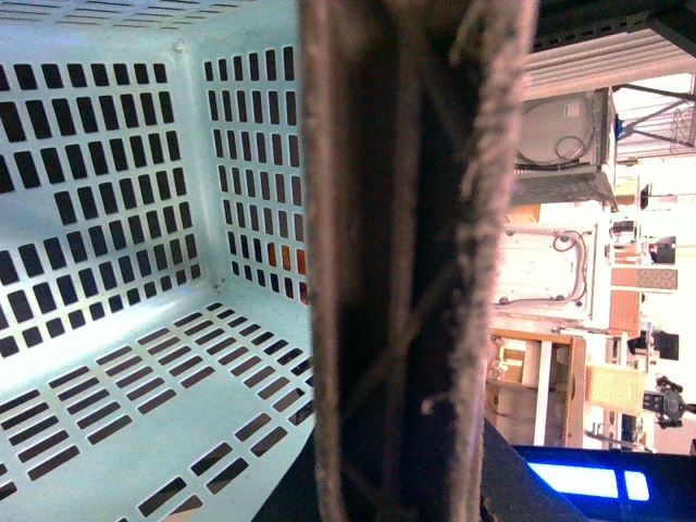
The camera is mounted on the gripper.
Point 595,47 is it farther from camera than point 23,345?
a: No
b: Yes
b
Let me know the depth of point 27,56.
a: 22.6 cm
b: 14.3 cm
b
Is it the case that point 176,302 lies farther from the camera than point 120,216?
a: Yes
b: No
a
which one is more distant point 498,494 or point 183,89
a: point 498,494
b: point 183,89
b
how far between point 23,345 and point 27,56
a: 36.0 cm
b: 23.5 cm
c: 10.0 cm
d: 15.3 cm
c
